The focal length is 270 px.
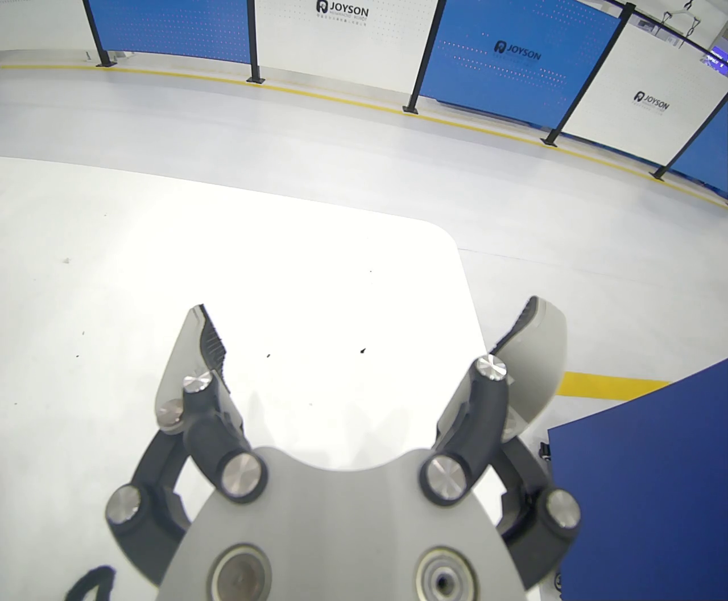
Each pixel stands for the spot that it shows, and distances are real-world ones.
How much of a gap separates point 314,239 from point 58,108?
8.530 ft

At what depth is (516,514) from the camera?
0.069 m

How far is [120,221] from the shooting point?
0.334 meters

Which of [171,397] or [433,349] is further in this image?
[433,349]

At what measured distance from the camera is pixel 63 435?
0.631 feet

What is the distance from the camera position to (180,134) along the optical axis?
162.6 cm

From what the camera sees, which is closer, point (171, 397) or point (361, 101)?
point (171, 397)

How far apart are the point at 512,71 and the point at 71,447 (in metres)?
3.116

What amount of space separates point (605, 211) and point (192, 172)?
2.791 metres

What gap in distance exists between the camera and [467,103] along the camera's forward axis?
2.319 meters

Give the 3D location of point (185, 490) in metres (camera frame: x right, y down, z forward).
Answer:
(-0.116, 0.140, 0.185)

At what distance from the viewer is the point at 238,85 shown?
2232 millimetres

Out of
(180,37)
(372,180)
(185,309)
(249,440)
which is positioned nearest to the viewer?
(249,440)

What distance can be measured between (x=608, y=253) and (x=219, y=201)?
2166 mm

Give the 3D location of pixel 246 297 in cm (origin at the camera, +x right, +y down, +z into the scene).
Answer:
(-11.3, 0.8, 29.4)

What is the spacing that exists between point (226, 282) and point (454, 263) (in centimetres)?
29.5

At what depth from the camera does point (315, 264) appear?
0.339 m

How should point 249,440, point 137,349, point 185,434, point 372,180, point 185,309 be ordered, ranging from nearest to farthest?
point 185,434 → point 249,440 → point 137,349 → point 185,309 → point 372,180

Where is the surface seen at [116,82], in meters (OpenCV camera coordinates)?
(-1.869, -1.673, 2.017)

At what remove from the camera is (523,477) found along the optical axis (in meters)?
0.074

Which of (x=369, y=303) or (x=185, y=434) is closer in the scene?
(x=185, y=434)

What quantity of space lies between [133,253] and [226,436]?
32.9 centimetres

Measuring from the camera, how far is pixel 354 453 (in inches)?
8.55
